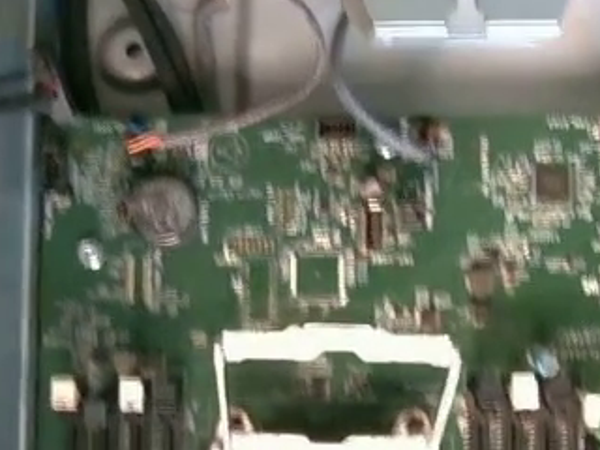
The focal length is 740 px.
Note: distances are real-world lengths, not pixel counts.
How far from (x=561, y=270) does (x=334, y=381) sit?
7.9 cm

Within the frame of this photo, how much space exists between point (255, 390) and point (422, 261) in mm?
66

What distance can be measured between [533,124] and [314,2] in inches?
3.26

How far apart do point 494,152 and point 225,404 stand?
0.116 m

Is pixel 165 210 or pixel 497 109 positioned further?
pixel 497 109

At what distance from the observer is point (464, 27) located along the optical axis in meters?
0.154

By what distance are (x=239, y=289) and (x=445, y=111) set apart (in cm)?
9.1

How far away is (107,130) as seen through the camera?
0.771 feet

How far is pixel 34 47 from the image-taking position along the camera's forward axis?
220mm

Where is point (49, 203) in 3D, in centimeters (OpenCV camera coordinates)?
(-8.1, -0.7, 23.6)

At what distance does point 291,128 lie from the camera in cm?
23.6

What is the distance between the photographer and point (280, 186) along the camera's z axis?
23.6 centimetres

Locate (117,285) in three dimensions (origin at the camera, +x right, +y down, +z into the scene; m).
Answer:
(-0.058, 0.019, 0.237)

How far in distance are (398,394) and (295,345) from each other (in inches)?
2.44

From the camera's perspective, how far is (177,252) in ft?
0.776

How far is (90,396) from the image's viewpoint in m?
0.237

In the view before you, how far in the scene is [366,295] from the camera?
238 mm

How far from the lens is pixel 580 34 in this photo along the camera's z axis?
249 millimetres

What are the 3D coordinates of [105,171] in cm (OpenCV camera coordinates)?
(-6.2, -1.7, 23.5)
